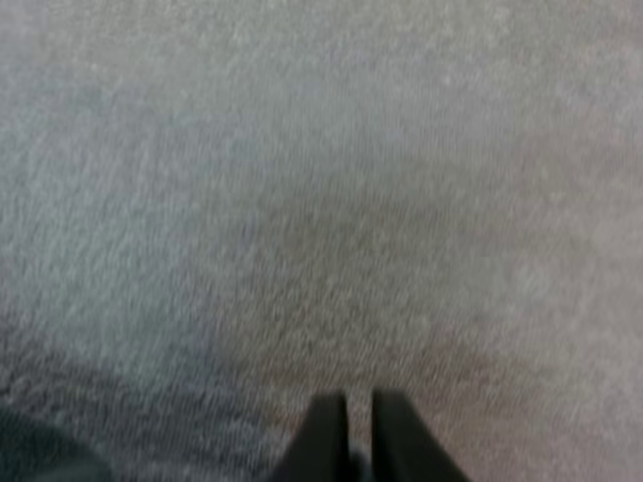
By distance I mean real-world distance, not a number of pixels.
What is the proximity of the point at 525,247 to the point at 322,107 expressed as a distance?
140mm

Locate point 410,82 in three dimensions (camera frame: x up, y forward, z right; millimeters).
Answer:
(100, 365, 48)

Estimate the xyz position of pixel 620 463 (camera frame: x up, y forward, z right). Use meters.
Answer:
(-0.110, 0.316, 0.150)

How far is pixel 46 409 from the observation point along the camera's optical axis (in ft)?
0.951

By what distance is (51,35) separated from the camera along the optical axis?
345mm

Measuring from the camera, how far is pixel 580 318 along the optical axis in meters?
0.336

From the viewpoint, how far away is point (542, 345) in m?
0.329

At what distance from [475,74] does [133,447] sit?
0.918 feet

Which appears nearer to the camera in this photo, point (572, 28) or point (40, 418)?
point (40, 418)

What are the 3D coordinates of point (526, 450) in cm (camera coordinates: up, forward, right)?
(-10.1, 31.2, 10.0)

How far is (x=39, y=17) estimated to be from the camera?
34.7 cm

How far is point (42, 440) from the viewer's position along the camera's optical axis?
284mm

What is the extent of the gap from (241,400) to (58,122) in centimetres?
17.8

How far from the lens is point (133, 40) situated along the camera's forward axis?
1.149 feet

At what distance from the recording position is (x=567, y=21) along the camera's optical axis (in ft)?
1.276

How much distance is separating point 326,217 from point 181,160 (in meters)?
0.085

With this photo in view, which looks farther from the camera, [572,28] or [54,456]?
[572,28]

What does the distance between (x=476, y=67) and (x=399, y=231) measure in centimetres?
11.7

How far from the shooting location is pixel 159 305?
0.311 m

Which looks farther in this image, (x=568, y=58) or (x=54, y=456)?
(x=568, y=58)

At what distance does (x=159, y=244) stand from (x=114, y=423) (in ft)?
0.297
